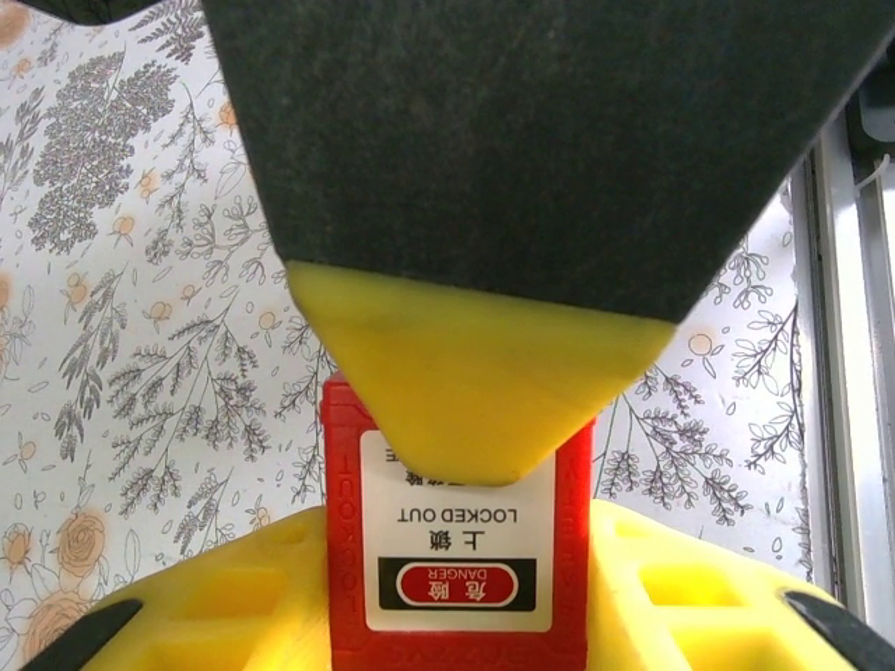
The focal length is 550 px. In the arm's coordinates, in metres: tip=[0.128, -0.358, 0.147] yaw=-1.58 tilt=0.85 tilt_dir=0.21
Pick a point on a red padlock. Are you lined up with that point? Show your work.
Red padlock: pixel (455, 561)
Spot straight below the gripper: (462, 535)
Error right in the image: about 0.003 m
Error up in the image: about -0.004 m
Image right, in the arm's axes = (cos(yaw), sin(yaw)) = (cos(-1.58), sin(-1.58)) = (-0.009, -1.000)
Image up, in the arm's axes = (-sin(yaw), cos(yaw)) = (1.000, -0.009)
Move = error right * image right + error up * image up = 0.003 * (-0.009, -1.000) + (-0.004) * (1.000, -0.009) = (-0.004, -0.003) m
Target = tip + move = (0.128, -0.358) + (-0.004, -0.003) = (0.124, -0.361) m
Length of the move = sqrt((-0.004)^2 + (-0.003)^2) = 0.005 m
Lined up (within 0.02 m)? 0.005 < 0.02, so yes
